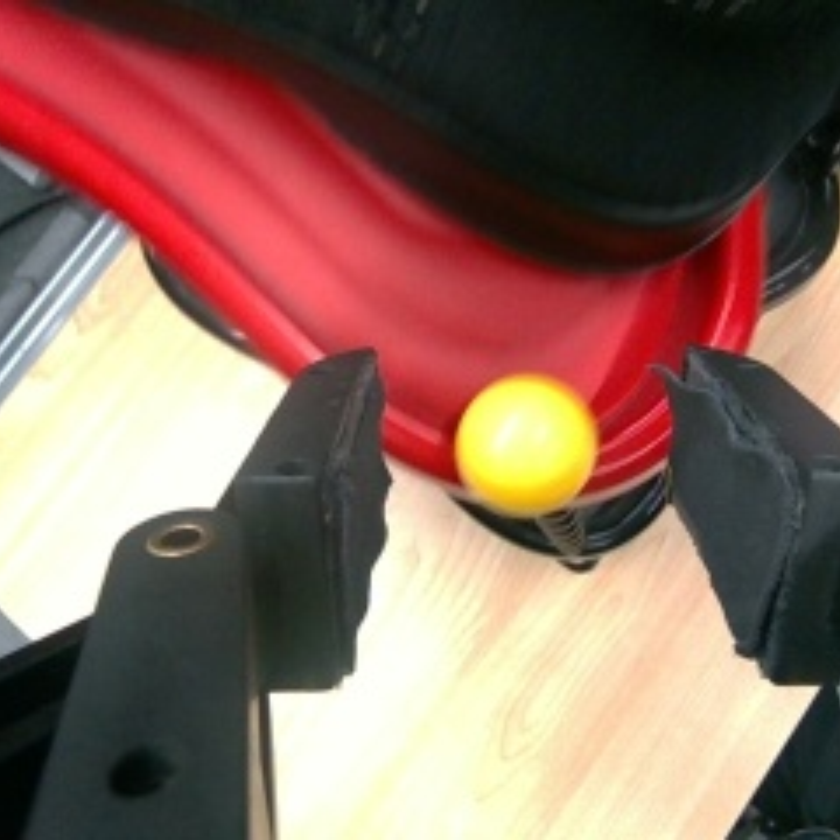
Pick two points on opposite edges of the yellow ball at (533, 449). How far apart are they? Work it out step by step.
True size ≈ 3.1 cm
Edge pixels: (462, 414), (590, 478)
Apparent size = √((590 - 462)² + (478 - 414)²) = 143 px
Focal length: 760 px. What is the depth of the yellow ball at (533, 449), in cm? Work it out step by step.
Distance = focal length × true size / apparent size = 760 × 3.1 / 143 = 16.5 cm
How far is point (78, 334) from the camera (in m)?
0.608
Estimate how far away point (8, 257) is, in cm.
147.8
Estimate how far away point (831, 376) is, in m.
0.494
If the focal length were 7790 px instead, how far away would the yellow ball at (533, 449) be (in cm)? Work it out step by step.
Distance = focal length × true size / apparent size = 7790 × 3.1 / 143 = 168.9 cm
